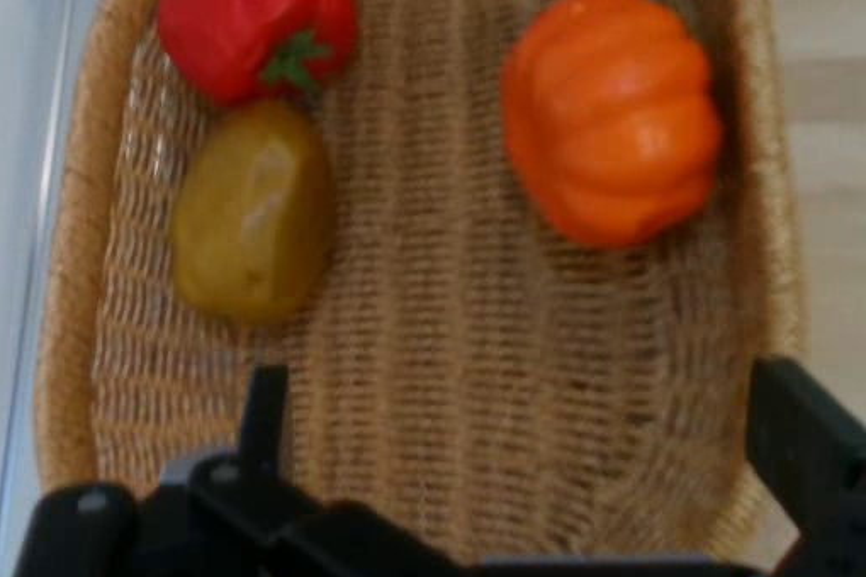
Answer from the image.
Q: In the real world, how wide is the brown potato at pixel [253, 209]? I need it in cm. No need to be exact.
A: approximately 6cm
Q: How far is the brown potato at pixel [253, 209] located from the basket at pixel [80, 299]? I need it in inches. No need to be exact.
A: approximately 3in
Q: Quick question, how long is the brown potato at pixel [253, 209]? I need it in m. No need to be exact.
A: approximately 0.09m
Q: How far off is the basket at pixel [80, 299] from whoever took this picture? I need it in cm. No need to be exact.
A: approximately 40cm
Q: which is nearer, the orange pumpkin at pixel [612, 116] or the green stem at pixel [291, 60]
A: the orange pumpkin
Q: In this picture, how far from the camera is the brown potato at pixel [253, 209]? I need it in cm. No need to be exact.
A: approximately 39cm
